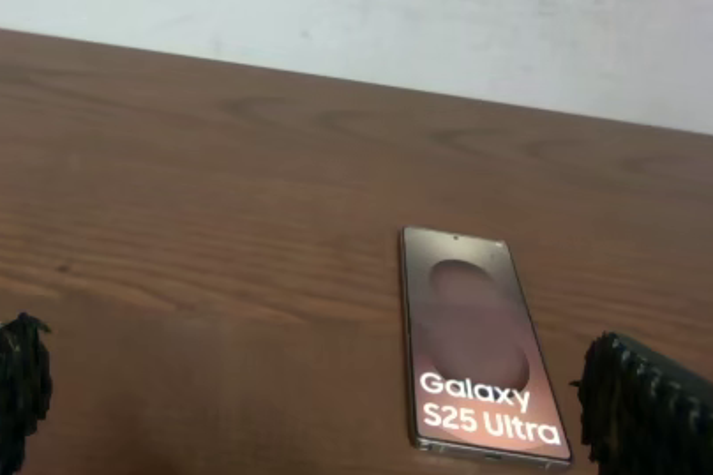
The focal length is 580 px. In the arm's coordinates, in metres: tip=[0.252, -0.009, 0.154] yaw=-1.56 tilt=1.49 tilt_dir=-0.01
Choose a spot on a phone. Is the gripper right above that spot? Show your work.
Phone: pixel (482, 398)
Where the gripper would land: below the picture
Gap right in the picture ~ 0.115 m
Gap up in the picture ~ 0.125 m
Picture right, in the arm's axes = (cos(yaw), sin(yaw)) = (cos(-1.56), sin(-1.56)) = (0.011, -1.000)
Picture up, in the arm's axes = (-sin(yaw), cos(yaw)) = (1.000, 0.011)
Move = gap right * picture right + gap up * picture up = 0.115 * (0.011, -1.000) + 0.125 * (1.000, 0.011) = (0.126, -0.114) m
Target = tip + move = (0.252, -0.009) + (0.126, -0.114) = (0.378, -0.123) m
Length of the move = sqrt(0.126**2 + (-0.114)**2) = 0.170 m
Lined up (within 0.02 m)? 0.170 >= 0.02, so no
